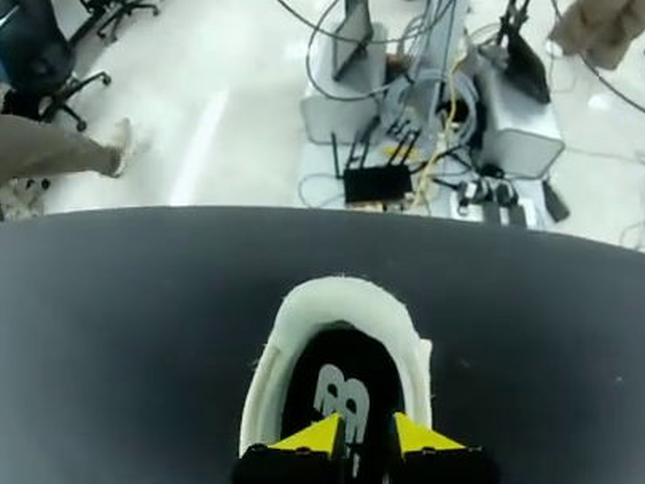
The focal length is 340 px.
Depth reading at the black insole located at (x=343, y=381) (metres)? Number only.

0.146

Depth reading at the padded collar located at (x=338, y=304) (metres)? Number only.

0.119

Depth reading at the spot at (x=515, y=212) (metres)? Number only.

0.863

Depth reading at the spot at (x=620, y=338) (metres)? Number only.

0.179

Depth reading at the spot at (x=107, y=236) (metres)? Number only.

0.274

Depth reading at the spot at (x=601, y=328) (metres)? Number only.

0.186

